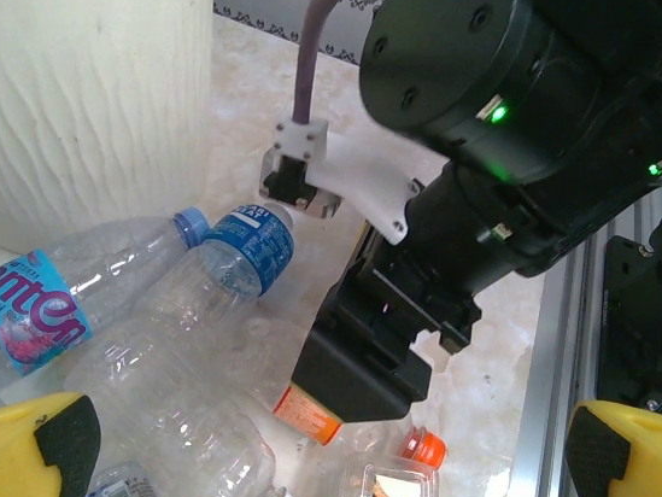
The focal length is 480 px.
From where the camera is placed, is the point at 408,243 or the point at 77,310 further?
the point at 77,310

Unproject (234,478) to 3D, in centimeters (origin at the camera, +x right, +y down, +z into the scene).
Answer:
(-5.5, 13.0, 26.8)

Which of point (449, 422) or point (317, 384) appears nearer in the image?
point (317, 384)

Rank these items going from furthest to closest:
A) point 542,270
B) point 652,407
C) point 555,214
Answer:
1. point 652,407
2. point 542,270
3. point 555,214

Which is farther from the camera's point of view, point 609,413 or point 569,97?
point 569,97

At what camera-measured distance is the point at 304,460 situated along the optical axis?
318 millimetres

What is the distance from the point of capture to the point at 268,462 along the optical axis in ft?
0.945

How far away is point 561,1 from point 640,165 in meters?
0.072

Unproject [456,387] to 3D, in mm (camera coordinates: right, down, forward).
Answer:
(97, 108, 368)

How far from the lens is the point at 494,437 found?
34.8 cm

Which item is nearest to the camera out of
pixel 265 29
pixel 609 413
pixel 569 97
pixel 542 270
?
pixel 609 413

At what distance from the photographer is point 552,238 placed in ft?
0.618

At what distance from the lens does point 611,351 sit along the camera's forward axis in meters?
0.403

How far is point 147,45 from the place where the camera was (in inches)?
10.86

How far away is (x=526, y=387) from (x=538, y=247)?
0.749ft

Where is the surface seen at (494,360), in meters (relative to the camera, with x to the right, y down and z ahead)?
(0.134, 0.091, 0.388)

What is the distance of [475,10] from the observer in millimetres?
124

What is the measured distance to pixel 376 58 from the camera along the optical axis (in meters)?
0.152

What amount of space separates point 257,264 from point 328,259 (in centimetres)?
9.4

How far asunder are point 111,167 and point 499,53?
281 mm

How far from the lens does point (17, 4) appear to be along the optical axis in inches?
8.61

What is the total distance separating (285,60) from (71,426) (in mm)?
600

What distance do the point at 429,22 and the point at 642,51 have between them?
5.9 cm
